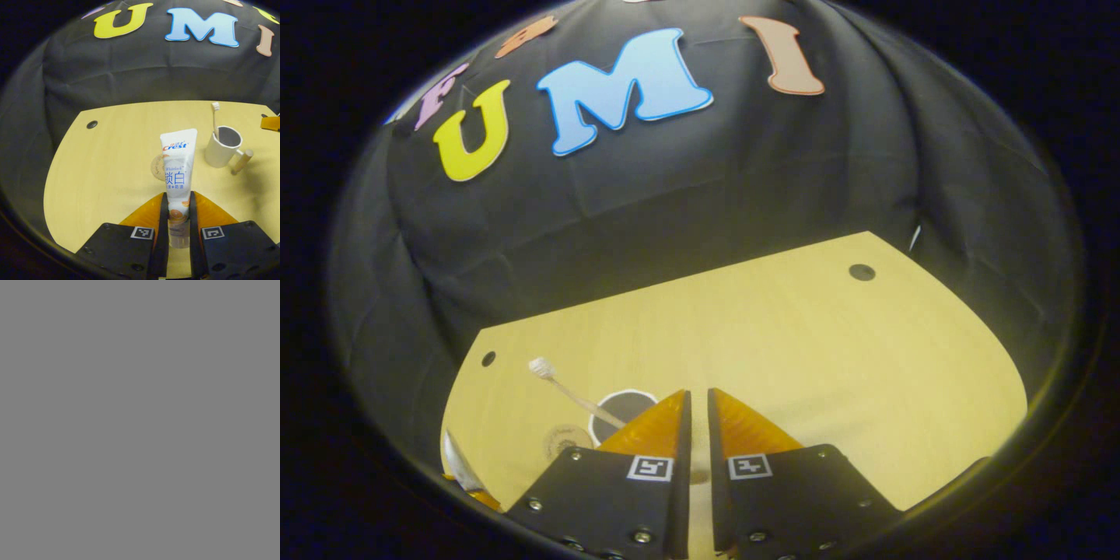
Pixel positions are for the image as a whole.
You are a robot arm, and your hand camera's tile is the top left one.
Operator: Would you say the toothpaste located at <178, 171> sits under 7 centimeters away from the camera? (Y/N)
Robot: N
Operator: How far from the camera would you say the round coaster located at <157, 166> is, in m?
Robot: 0.360 meters
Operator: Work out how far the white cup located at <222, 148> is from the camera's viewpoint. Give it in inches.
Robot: 10.0 inches
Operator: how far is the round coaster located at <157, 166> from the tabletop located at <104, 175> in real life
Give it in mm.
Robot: 170 millimeters
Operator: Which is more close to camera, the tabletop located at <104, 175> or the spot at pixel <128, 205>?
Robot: The spot at pixel <128, 205>
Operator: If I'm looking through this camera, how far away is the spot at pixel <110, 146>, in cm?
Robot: 45.0 centimeters
